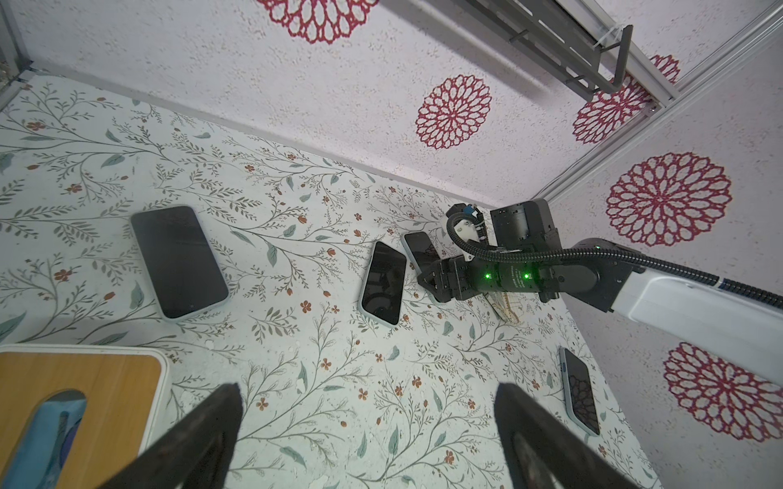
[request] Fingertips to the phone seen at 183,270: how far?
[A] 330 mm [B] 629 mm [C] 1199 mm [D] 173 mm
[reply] [A] 330 mm
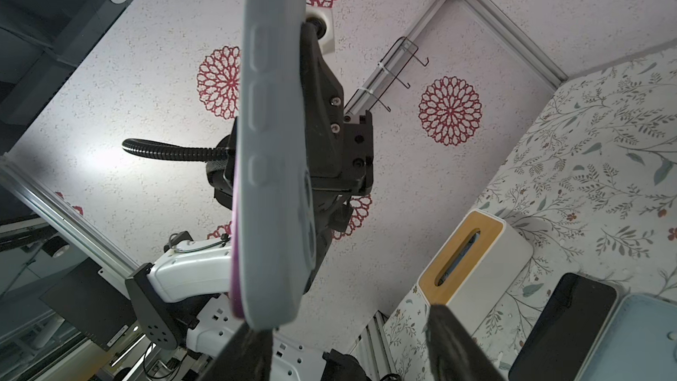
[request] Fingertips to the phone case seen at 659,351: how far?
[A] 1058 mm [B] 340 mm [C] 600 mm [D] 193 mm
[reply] [B] 340 mm
